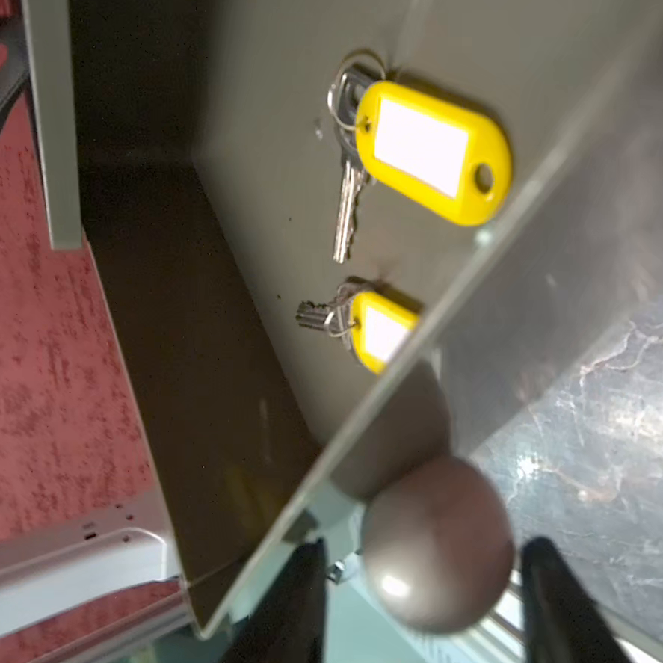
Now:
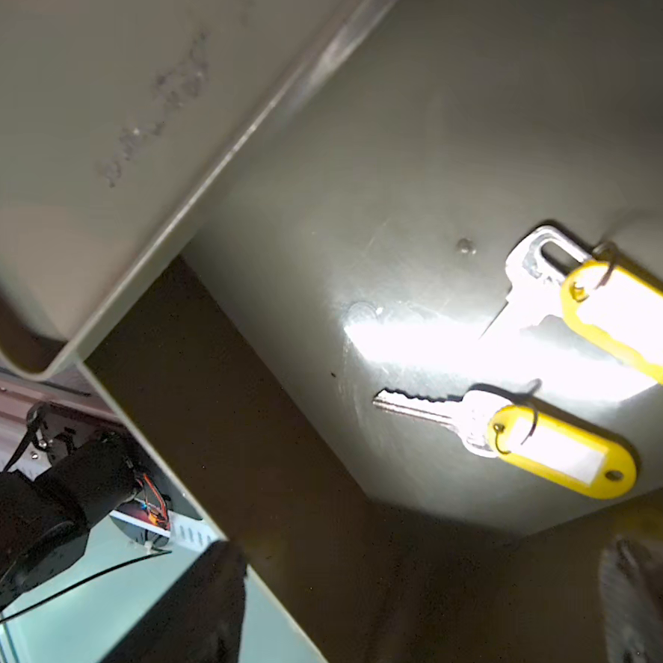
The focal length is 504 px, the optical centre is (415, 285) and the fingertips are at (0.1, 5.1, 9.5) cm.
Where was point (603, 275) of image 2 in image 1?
[385, 99]
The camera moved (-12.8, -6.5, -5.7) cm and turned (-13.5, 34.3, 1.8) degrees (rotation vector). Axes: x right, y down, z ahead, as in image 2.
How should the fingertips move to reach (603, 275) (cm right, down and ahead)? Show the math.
In image 1: (385, 99)
Lens distortion: small
Without the rotation = (385, 99) rotated by (13.5, -34.3, -1.8) degrees = (-25, -131)
Parallax in x = -25 - 603 = -628 px
Pixels from centre = -25 - 415 = -440 px
Depth = (focal length * move right - pixels from centre * move ahead) / parallax = (504 * (-12.8) - (-440) * (-5.7)) / (-628) = (-6451.2 - 2508) / (-628) = -8959.2 / (-628) = 14.3 cm
Right of the camera = (x - centre x) * depth / focal length = (603 - 415) * 14.3 / 504 = 5.3 cm
Down from the camera = (y - centre y) * depth / focal length = (275 - 285) * 14.3 / 504 = -0.3 cm
From the fingertips = (right, down, depth) - fingertips = (5.3, -0.3, 14.3) - (0.1, 5.1, 9.5) = (5.2, -5.4, 4.8) cm
Between the fingers? no
